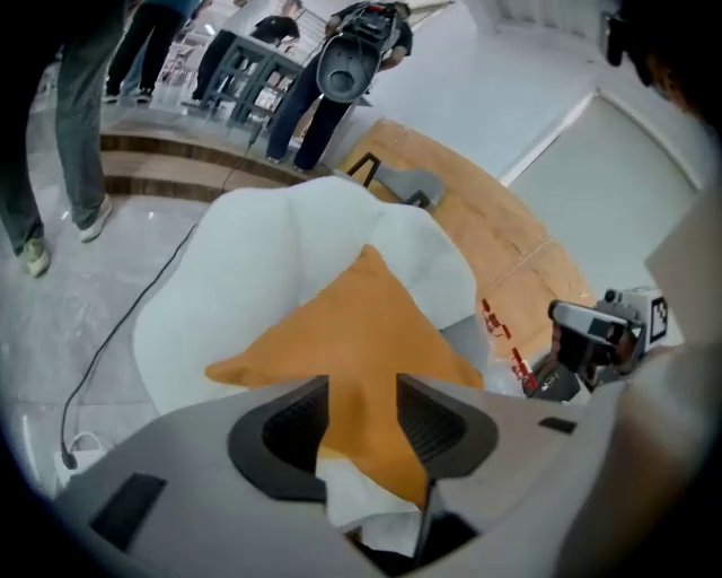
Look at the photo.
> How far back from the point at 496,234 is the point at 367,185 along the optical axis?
29.2 centimetres
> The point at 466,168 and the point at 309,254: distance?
107.3 centimetres
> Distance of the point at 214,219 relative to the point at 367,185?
102.8 centimetres
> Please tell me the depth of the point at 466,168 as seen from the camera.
79.7 centimetres
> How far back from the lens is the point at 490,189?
72.8 centimetres
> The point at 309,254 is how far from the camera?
34.2 centimetres
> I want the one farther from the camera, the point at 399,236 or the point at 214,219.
the point at 399,236
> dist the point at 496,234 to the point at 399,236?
67.6 centimetres
